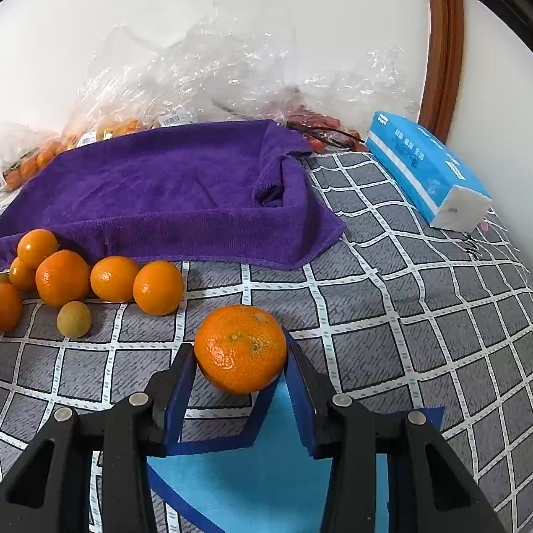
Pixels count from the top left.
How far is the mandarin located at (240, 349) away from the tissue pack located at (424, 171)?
9.3 inches.
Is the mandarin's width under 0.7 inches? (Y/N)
N.
